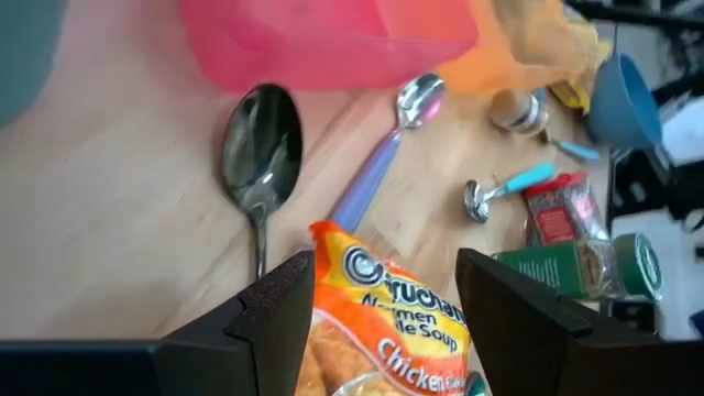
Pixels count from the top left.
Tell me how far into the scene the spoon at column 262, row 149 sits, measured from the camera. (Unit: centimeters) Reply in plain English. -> About 18.5 centimetres.
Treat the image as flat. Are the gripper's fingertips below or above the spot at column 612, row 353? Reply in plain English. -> In the image, the gripper's fingertips are above the spot at column 612, row 353.
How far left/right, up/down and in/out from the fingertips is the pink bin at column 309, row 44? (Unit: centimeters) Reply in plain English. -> Should be 3.2 centimetres left, 6.8 centimetres up and 9.1 centimetres forward.
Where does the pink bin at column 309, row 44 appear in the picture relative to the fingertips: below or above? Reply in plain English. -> The pink bin at column 309, row 44 appears above the fingertips in the picture.
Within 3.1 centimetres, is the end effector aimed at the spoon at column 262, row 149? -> No
